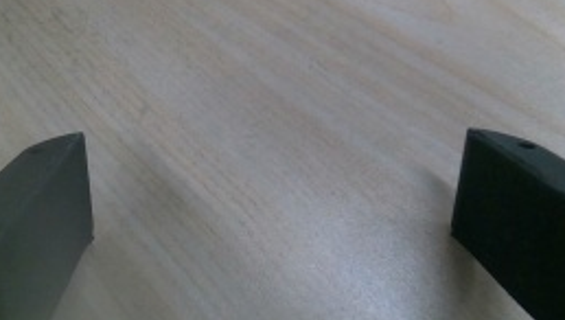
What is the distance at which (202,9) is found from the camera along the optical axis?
13.5 cm

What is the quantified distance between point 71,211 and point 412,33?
0.329 feet

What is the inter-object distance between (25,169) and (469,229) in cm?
8.1

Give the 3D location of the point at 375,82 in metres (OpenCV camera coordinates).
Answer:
(0.024, -0.020, 0.127)

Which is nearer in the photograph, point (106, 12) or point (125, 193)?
point (125, 193)

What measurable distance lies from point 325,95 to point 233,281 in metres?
0.052

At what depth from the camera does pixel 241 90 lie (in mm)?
124

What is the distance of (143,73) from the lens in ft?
0.410

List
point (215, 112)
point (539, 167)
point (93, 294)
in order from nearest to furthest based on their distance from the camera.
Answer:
1. point (539, 167)
2. point (93, 294)
3. point (215, 112)

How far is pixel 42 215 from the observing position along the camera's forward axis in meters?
0.070

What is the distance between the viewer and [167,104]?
121 millimetres

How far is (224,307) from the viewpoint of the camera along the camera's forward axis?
0.100 meters

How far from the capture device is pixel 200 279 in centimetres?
10.3

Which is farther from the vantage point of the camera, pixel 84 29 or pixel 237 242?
pixel 84 29

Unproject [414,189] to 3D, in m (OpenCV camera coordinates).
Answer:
(0.030, 0.007, 0.114)

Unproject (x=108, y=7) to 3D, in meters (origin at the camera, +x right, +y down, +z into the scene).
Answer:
(-0.052, -0.045, 0.135)

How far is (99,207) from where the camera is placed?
0.108 m

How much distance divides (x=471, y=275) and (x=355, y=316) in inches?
1.04

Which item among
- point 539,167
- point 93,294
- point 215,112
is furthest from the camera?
point 215,112

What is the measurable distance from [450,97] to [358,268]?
0.168ft

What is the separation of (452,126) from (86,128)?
9.2 cm

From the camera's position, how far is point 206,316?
10.0 centimetres

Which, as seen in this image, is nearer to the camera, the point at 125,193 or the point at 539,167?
the point at 539,167
